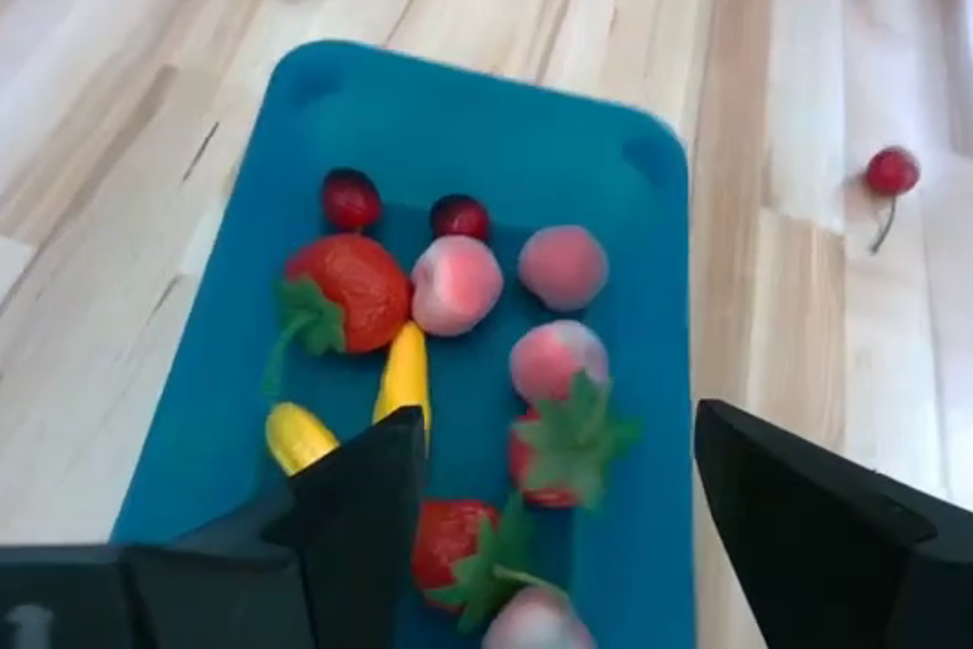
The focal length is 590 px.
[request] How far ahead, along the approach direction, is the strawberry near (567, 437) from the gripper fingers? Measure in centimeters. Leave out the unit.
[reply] 5.2
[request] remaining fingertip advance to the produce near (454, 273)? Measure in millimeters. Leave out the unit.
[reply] 93
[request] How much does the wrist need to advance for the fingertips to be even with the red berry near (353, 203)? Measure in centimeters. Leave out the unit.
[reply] 11.4
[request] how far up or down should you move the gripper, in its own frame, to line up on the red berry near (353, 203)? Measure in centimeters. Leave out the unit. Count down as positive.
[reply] -2.4
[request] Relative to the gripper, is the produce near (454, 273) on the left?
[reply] Yes.
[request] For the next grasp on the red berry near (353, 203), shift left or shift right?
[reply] left
